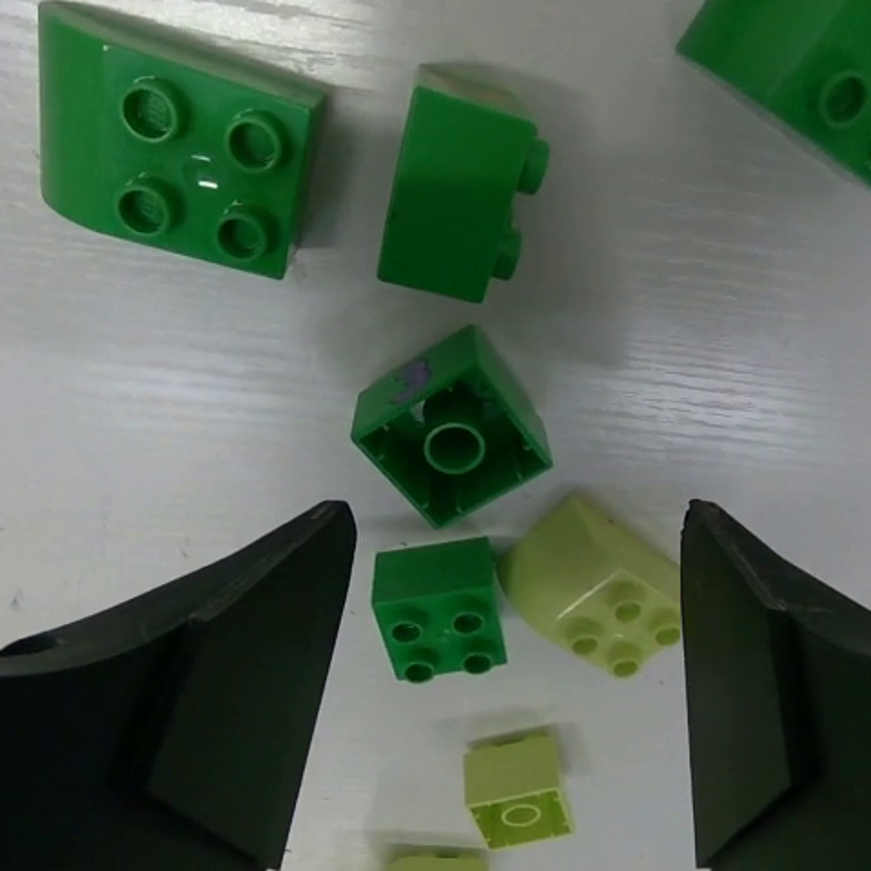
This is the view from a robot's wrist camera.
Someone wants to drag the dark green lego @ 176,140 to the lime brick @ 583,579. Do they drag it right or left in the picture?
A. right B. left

A

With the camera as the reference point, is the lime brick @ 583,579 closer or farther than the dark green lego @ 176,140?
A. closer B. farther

B

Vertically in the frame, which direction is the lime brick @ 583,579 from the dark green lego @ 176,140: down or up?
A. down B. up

A

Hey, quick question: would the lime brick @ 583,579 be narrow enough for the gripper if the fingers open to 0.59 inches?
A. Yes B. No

B

